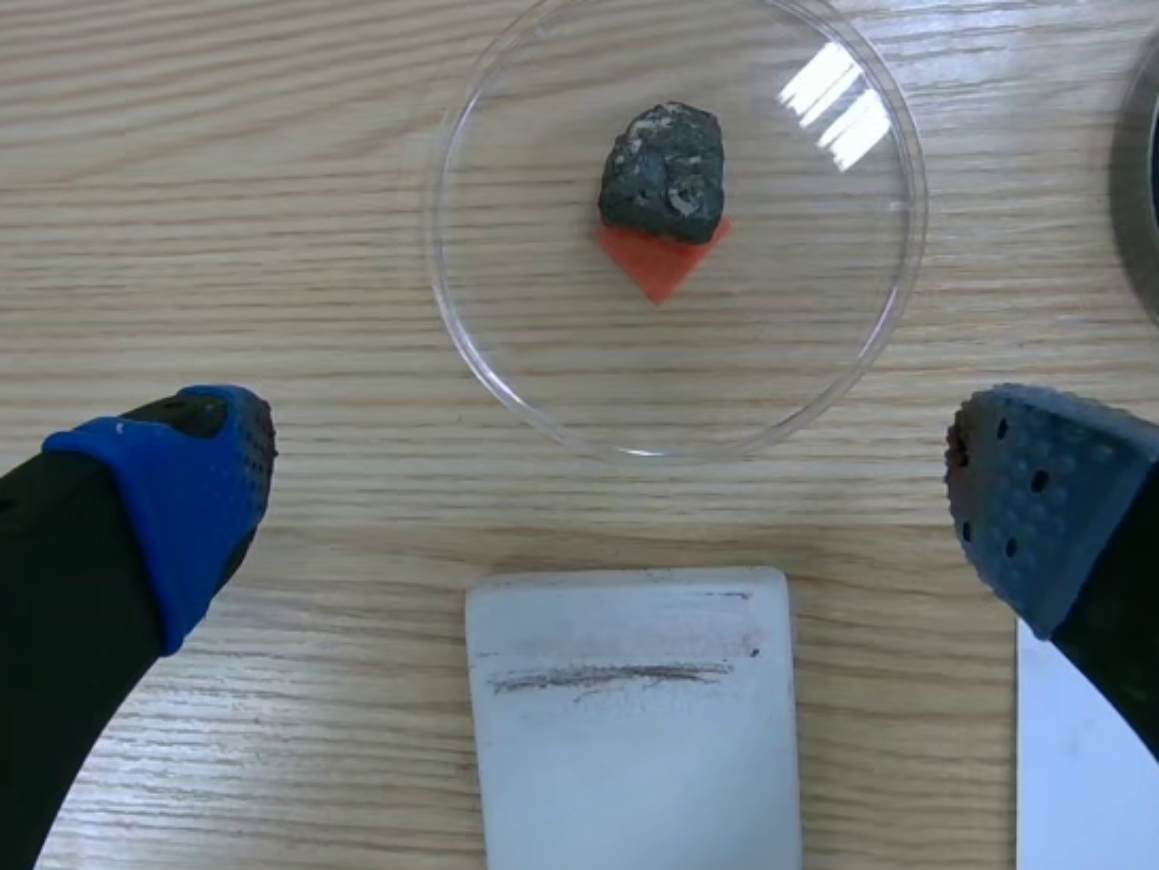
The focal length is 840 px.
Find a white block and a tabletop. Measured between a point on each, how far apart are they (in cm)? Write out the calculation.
White block: pixel (632, 751), depth ≈ 15.9 cm
Tabletop: pixel (175, 115), depth ≈ 17.7 cm
Gap across the image ≈ 16.0 cm
Depth gap = 17.7 − 15.9 = 1.8 cm
Total distance = √(gap across the image² + depth gap²) = √(16.0² + 1.8²) = 16.1 cm
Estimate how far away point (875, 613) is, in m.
0.163
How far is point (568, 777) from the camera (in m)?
0.162
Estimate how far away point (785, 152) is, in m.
0.159
